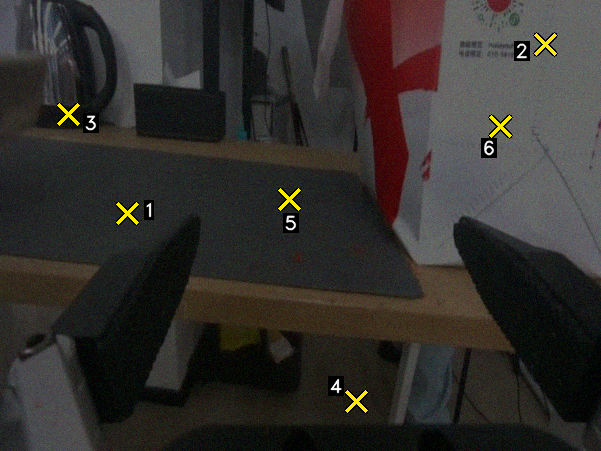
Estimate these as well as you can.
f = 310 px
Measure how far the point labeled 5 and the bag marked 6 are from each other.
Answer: I'd say 26.0 cm.
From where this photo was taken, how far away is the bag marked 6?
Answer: The depth is 26.7 cm.
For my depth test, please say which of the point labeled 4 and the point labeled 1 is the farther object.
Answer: The point labeled 4 is farther.
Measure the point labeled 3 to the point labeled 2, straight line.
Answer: My estimate is 92.3 cm.
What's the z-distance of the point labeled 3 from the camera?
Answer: Somewhere near 73.2 cm.
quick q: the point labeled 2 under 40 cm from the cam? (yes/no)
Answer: Yes.
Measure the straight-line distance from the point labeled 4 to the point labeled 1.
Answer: My estimate is 115.2 cm.
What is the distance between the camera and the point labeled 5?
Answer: Around 43.2 cm.
